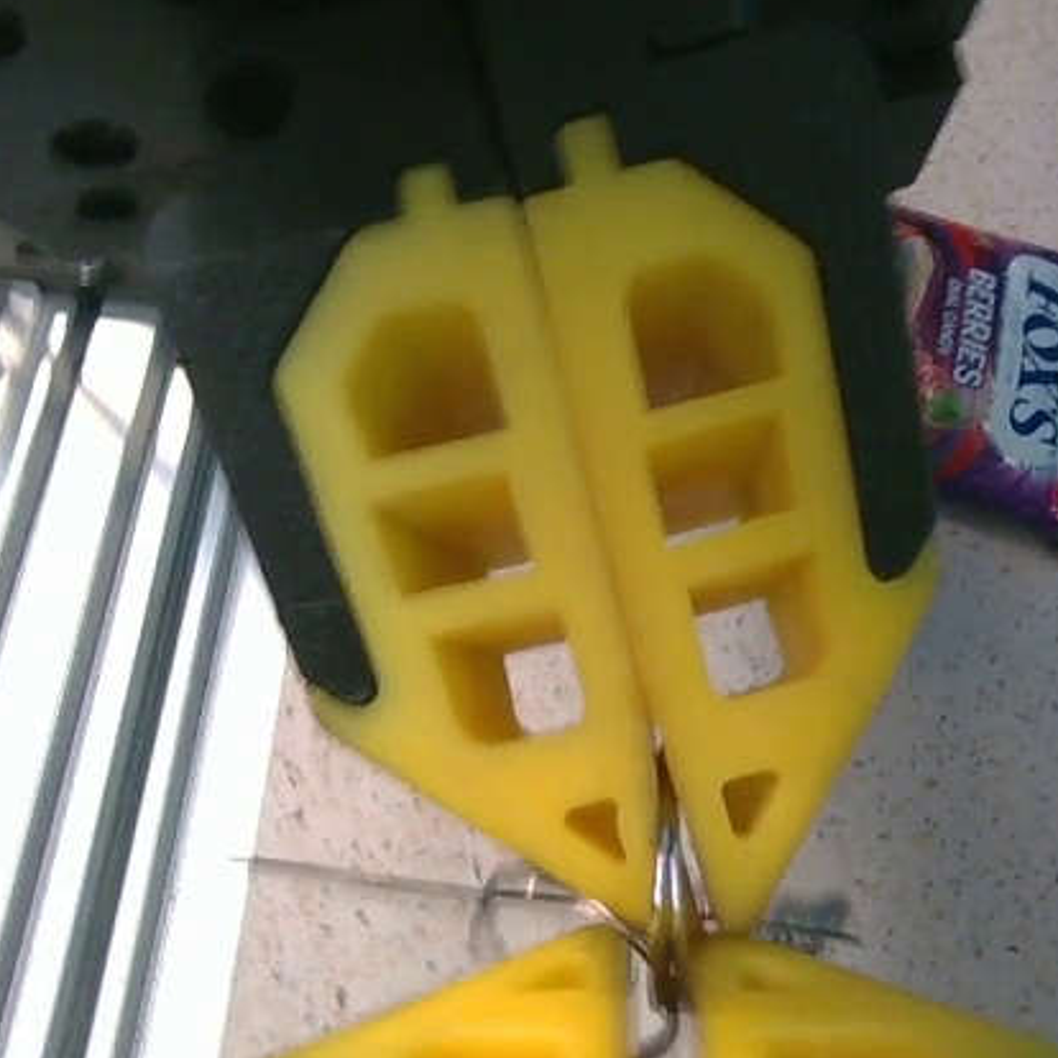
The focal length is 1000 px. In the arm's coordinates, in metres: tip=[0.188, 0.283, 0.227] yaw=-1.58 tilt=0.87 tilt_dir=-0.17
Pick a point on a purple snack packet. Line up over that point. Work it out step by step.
Purple snack packet: pixel (1008, 313)
Spot straight below the gripper: (532, 1007)
Gap right in the image ≈ 0.165 m
Gap up in the image ≈ 0.238 m
Image right, in the arm's axes = (cos(yaw), sin(yaw)) = (cos(-1.58), sin(-1.58)) = (-0.009, -1.000)
Image up, in the arm's axes = (-sin(yaw), cos(yaw)) = (1.000, -0.009)
Move = gap right × image right + gap up × image up = 0.165 × (-0.009, -1.000) + 0.238 × (1.000, -0.009) = (0.237, -0.167) m
New position = tip + move = (0.188, 0.283) + (0.237, -0.167) = (0.425, 0.116) m
Distance to move = √(0.237² + (-0.167)²) = 0.290 m
Lined up already (within 0.02 m)? 0.290 ≥ 0.02, so no
